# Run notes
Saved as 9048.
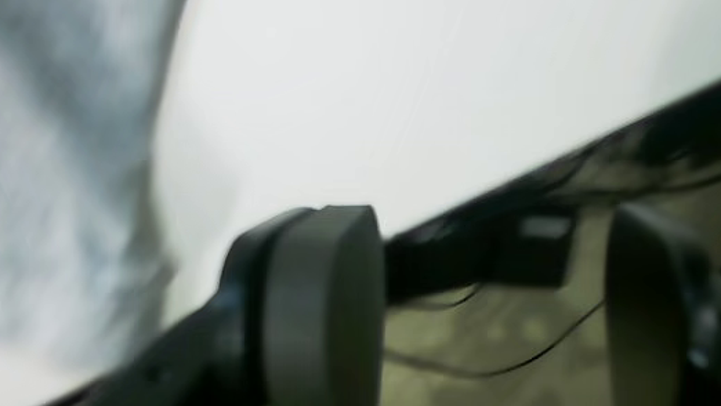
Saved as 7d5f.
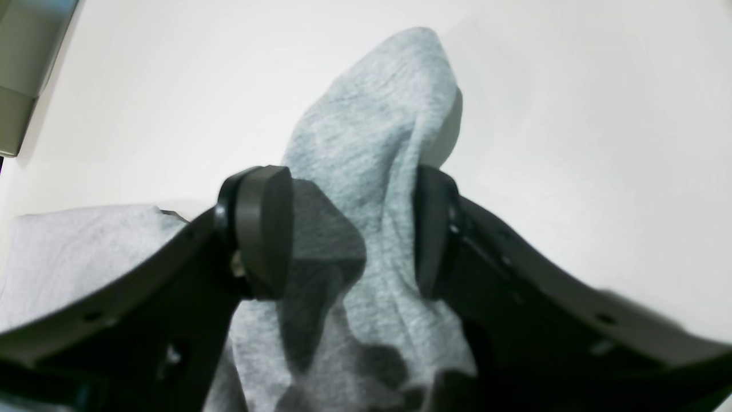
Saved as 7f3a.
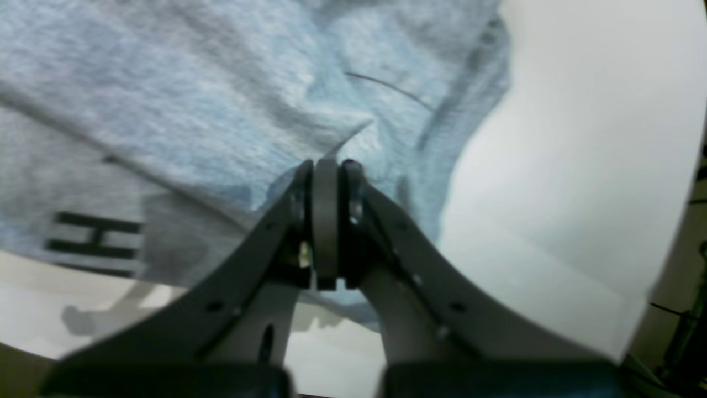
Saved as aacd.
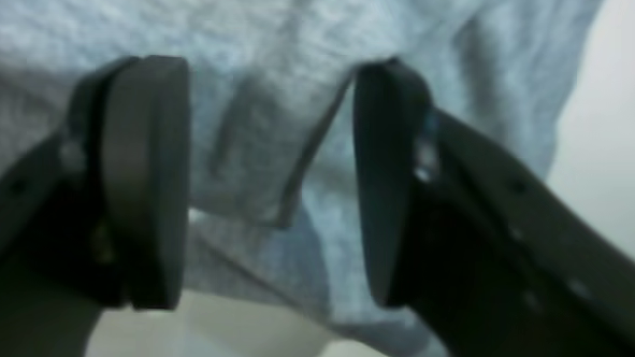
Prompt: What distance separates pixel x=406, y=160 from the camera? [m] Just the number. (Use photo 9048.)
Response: 0.166

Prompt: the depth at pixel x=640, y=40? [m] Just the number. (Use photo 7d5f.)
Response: 0.111

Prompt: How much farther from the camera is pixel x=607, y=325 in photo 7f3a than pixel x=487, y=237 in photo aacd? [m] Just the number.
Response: 0.236

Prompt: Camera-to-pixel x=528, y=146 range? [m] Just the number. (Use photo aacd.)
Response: 0.156

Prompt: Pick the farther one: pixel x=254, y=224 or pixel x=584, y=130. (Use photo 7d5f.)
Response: pixel x=584, y=130

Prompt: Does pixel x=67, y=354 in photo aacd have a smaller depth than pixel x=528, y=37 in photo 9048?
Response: yep

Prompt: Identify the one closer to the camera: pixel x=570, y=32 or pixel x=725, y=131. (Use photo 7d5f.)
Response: pixel x=725, y=131

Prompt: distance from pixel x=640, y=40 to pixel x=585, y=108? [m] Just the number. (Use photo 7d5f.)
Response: 0.030

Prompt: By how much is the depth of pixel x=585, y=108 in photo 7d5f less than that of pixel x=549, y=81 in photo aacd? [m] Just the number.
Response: 0.037

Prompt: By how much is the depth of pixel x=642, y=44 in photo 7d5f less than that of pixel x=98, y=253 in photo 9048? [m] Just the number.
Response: 0.055

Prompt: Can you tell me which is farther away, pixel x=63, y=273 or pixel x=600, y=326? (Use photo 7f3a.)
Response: pixel x=600, y=326

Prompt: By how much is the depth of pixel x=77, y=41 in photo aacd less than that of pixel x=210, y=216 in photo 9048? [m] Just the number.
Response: 0.042

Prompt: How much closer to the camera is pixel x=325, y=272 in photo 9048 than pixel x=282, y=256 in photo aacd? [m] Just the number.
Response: 0.056

